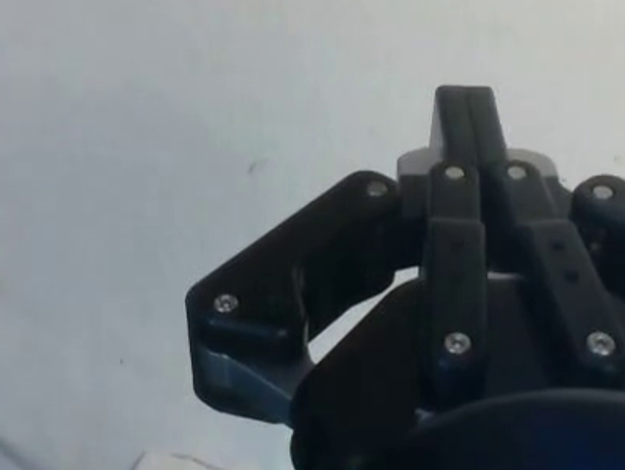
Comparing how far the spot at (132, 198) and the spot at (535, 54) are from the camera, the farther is the spot at (132, 198).
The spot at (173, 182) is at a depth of 63.9 cm.
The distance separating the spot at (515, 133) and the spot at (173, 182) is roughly 22.3 cm.
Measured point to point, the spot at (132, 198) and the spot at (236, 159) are 8.0 cm apart.
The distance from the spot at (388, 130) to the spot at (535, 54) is 9.9 cm.
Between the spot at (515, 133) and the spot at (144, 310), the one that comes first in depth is the spot at (515, 133).
